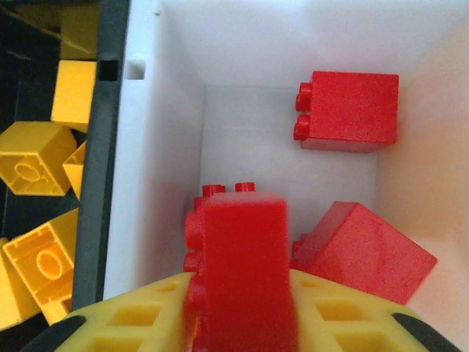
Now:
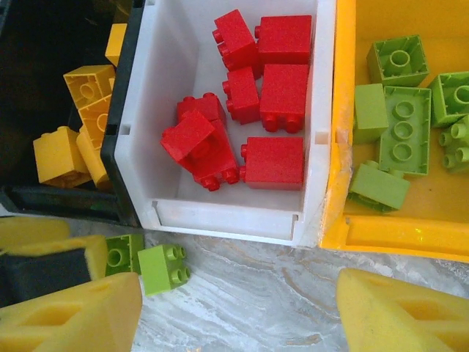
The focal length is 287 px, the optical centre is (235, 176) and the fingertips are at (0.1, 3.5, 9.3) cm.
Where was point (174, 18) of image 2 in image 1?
[172, 81]
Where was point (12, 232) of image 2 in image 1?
out of view
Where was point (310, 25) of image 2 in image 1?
[397, 92]
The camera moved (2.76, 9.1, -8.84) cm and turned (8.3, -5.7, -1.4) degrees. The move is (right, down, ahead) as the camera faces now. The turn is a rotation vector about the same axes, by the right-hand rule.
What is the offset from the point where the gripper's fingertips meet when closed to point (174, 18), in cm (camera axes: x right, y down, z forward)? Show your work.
Match in image 1: (172, 81)
Lens distortion: small
With the camera's turn undone = (172, 81) rotated by (-8.3, 5.7, 1.4) degrees = (205, 125)
Shift in y = 125 - 18 = 107 px
Pixels from centre = 125 - 176 = -51 px
Depth = (focal length × move down - pixels from centre × move ahead) / shift = (287 × 9.1 - (-51) × (-8.84)) / 107 = (2611.7 - 450.84) / 107 = 2160.86 / 107 = 20.2 cm
Right of the camera = (x - centre x) × depth / focal length = (174 - 235) × 20.2 / 287 = -4.3 cm
Down from the camera = (y - centre y) × depth / focal length = (18 - 176) × 20.2 / 287 = -11.1 cm
Offset = (right, down, depth) - fingertips = (-4.3, -11.1, 20.2) - (0.1, 3.5, 9.3) = (-4.4, -14.6, 10.9) cm
If I closed now, would that point be between the fingertips? no
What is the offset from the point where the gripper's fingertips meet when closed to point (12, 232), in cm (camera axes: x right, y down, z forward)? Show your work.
Match in image 1: out of view, so can't triangulate
Estimated depth ≈ 19.0 cm
Right of the camera ≈ -14.9 cm
Down from the camera ≈ 3.8 cm
Offset = (right, down, depth) - fingertips = (-14.9, 3.8, 19.0) - (0.1, 3.5, 9.3) = (-15.0, 0.3, 9.7) cm
If I closed now, would that point be between the fingertips? no
